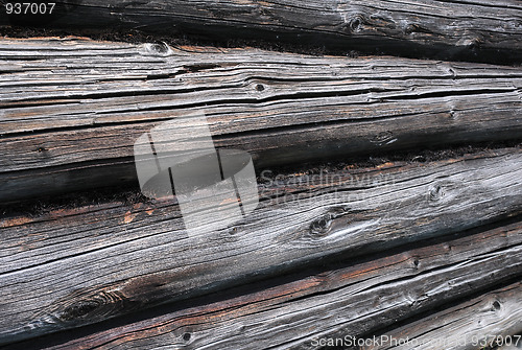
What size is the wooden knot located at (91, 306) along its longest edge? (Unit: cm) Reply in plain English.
Around 10.0 cm, longest side.
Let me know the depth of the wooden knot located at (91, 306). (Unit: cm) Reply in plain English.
Roughly 96.8 cm from the viewpoint.
